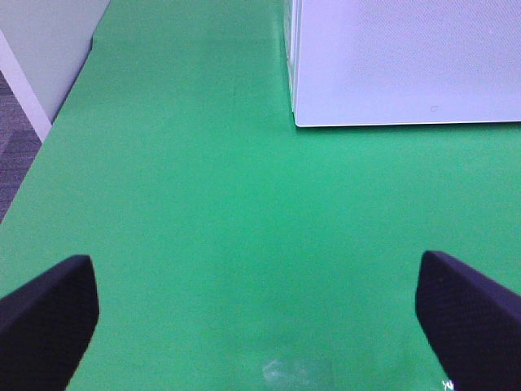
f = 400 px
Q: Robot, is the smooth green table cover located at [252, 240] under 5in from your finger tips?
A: no
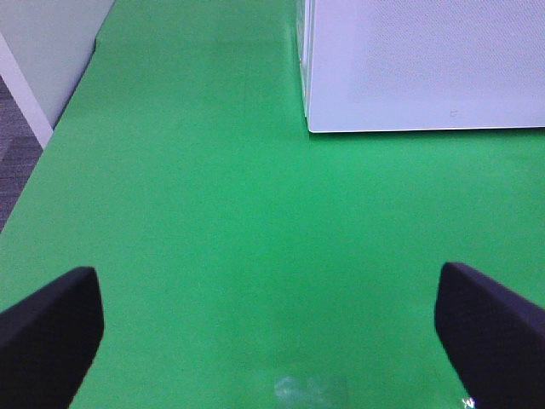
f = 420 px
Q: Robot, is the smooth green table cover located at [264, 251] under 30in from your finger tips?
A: yes
